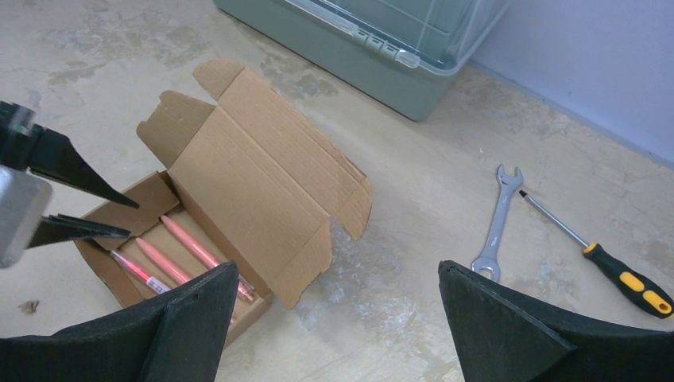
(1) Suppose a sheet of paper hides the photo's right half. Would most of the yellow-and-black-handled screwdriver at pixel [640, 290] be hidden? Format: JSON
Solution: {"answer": "yes"}
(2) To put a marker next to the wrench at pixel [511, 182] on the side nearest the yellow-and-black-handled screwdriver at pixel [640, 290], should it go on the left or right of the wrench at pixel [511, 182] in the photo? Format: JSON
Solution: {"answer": "right"}
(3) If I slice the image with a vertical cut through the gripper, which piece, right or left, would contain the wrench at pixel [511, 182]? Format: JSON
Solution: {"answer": "right"}
